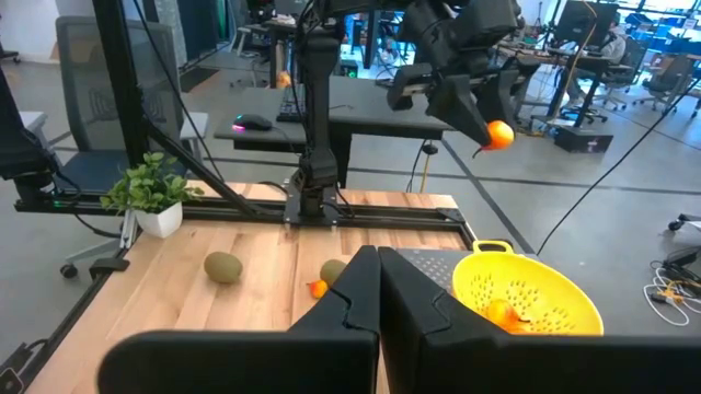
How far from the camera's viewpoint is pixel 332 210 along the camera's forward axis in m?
0.86

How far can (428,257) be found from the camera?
53.8 centimetres

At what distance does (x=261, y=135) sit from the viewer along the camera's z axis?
1138mm

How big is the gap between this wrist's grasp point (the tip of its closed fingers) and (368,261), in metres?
0.02

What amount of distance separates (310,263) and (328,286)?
0.286 feet

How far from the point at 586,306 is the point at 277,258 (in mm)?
533

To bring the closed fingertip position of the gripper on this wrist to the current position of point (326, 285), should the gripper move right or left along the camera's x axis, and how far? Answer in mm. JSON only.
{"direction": "left", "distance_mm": 48}

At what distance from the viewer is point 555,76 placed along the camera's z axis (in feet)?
15.44

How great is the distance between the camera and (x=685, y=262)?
227.1 cm

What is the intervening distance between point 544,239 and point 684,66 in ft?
15.19

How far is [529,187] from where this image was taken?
3170mm

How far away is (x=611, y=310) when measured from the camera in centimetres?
191.4

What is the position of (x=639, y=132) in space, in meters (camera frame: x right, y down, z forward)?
(4.011, -0.902, 4.837)

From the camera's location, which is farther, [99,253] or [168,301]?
[99,253]

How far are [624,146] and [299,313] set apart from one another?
5202 mm

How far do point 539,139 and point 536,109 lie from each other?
2.472ft

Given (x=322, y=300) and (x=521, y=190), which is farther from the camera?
(x=521, y=190)

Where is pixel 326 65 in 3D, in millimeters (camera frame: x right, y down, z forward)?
(-39, -257, 682)

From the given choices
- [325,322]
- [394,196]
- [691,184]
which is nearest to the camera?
[325,322]

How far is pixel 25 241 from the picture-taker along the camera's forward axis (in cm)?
186.7

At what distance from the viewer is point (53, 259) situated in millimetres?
1769

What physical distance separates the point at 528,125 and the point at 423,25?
4.82m

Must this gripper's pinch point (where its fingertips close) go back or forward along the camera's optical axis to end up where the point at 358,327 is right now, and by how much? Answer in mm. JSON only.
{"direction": "back", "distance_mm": 49}

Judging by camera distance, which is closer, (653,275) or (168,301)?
(168,301)

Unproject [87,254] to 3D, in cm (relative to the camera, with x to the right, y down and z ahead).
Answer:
(-130.1, 28.0, 176.1)

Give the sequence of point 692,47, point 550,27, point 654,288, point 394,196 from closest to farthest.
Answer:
point 394,196 → point 654,288 → point 550,27 → point 692,47

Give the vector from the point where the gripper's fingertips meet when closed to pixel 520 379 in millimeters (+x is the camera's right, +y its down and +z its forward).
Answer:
(7, 0, -74)
